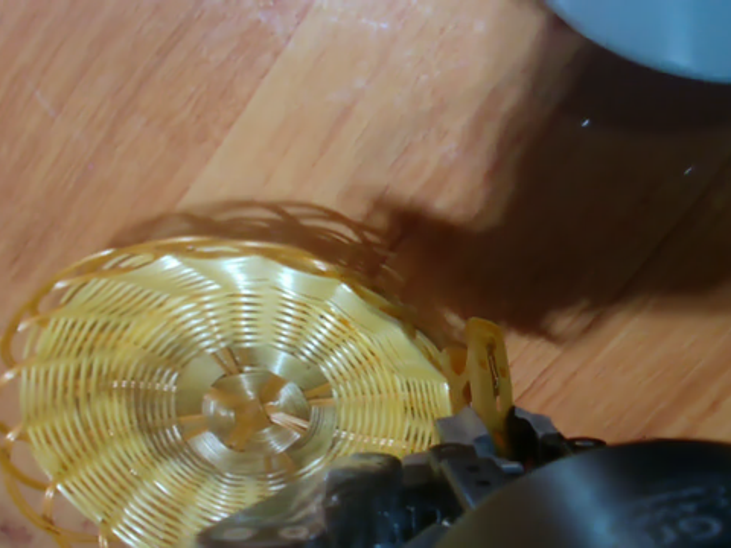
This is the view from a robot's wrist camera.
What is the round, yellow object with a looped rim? A woven basket
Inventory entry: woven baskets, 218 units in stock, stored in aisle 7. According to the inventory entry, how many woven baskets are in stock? 218 units
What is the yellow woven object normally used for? It is normally used for holding or serving things such as bread or fruit.
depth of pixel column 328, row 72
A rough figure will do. 266 mm.
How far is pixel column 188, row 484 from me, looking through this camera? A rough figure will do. 345 mm.
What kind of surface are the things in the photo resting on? They are resting on a light brown wood or wood-look surface.
